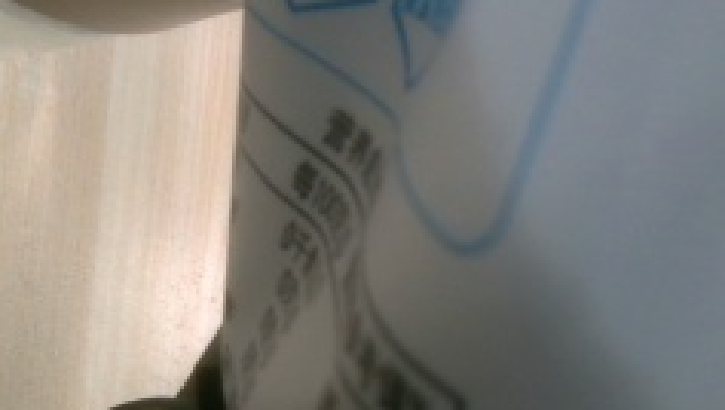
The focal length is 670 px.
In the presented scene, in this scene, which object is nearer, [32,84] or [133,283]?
[32,84]

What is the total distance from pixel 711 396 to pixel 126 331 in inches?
6.37

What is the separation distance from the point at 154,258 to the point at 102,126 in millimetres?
38

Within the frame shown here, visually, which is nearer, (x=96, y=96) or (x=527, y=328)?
(x=527, y=328)

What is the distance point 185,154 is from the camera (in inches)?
8.10

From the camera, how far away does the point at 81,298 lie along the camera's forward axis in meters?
0.166

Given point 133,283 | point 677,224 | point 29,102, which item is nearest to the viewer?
point 677,224

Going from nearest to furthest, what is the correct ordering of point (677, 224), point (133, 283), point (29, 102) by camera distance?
point (677, 224), point (29, 102), point (133, 283)

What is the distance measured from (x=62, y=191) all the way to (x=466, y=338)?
13.8 cm

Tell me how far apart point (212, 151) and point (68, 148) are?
5.7cm

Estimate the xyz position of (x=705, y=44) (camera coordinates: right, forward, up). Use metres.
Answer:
(0.024, 0.045, 0.011)

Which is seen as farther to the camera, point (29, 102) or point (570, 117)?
point (29, 102)

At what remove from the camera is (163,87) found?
0.199m

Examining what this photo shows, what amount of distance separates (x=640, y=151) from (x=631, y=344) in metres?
0.014

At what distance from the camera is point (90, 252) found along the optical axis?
0.170 metres

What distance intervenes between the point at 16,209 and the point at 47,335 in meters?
0.029

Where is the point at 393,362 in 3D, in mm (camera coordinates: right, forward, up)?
(3, 55, -13)

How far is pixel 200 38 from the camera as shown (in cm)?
21.6

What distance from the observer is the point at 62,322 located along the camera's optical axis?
0.161 metres

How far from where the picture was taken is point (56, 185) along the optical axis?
0.531 feet

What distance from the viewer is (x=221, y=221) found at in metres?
0.221

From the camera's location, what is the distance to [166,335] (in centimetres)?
19.3

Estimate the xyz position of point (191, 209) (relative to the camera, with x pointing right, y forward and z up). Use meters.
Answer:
(-0.051, 0.207, -0.002)
